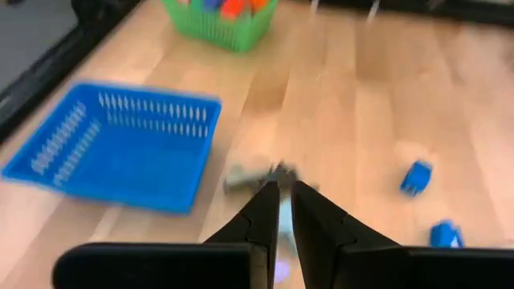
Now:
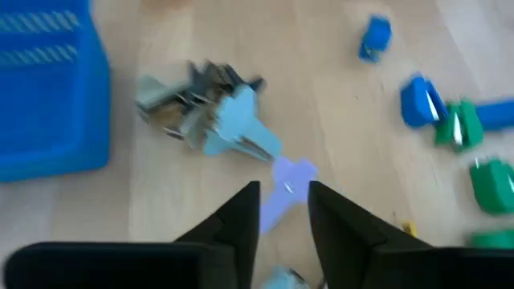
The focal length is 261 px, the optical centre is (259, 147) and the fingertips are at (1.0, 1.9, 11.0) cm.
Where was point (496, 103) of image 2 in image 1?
out of view
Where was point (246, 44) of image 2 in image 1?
[313, 155]
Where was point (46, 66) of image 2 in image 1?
[176, 137]
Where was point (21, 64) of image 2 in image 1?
[160, 130]
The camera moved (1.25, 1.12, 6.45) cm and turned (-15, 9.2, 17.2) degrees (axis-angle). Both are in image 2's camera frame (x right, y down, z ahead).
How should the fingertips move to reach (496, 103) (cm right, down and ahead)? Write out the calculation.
Match in image 1: out of view, so can't triangulate
Estimated depth ≈ 19.1 cm
Right of the camera ≈ 17.6 cm
Down from the camera ≈ -3.2 cm
Offset = (right, down, depth) - fingertips = (17.6, -3.2, 19.1) - (1.0, 1.9, 11.0) = (16.6, -5.1, 8.1) cm
Would closing now pinch that exact spot? no
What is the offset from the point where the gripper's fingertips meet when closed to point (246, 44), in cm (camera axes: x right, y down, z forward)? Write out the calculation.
Match in image 1: (313, 155)
Lens distortion: small
Corrected for the turn = (313, 155) rotated by (15, -9.2, -17.2) degrees = (261, 77)
Shift in y = 77 - 44 = 33 px
Pixels from centre = 77 - 147 = -70 px
Depth = (focal length × move down - pixels from centre × move ahead) / shift = (261 × 1.12 - (-70) × 6.45) / 33 = (292.32 - (-451.5)) / 33 = 743.82 / 33 = 22.5 cm
Right of the camera = (x - centre x) × depth / focal length = (246 - 259) × 22.5 / 261 = -1.1 cm
Down from the camera = (y - centre y) × depth / focal length = (44 - 147) × 22.5 / 261 = -8.9 cm
Offset = (right, down, depth) - fingertips = (-1.1, -8.9, 22.5) - (1.0, 1.9, 11.0) = (-2.1, -10.8, 11.5) cm
Would closing now pinch that exact spot? no
